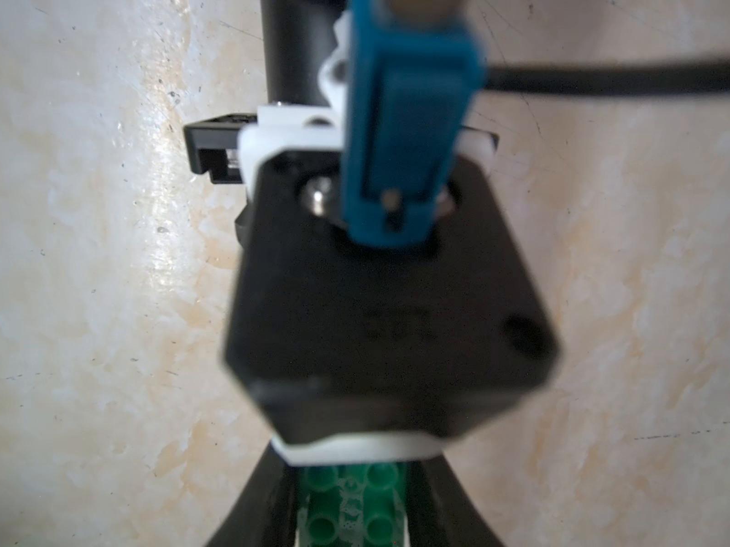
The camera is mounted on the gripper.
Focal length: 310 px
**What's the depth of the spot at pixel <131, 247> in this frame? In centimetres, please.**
approximately 15.9 centimetres

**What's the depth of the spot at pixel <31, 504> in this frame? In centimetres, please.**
approximately 18.9 centimetres

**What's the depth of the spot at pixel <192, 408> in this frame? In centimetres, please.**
approximately 19.1 centimetres

